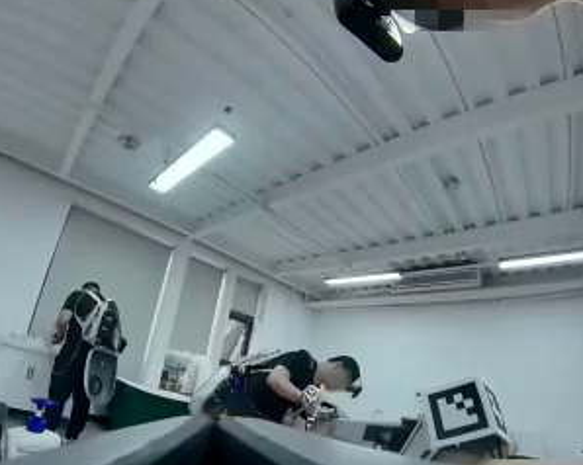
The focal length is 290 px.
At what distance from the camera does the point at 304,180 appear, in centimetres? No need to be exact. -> The camera is 292 cm from the point at 304,180.
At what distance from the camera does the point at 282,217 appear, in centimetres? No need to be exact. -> 350 cm, roughly.
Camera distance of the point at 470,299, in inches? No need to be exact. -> Estimated at 168 in.
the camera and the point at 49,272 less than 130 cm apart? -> no
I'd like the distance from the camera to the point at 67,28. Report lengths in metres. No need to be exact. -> Its depth is about 1.49 m.
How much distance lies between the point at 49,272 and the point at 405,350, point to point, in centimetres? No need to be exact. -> ~520 cm
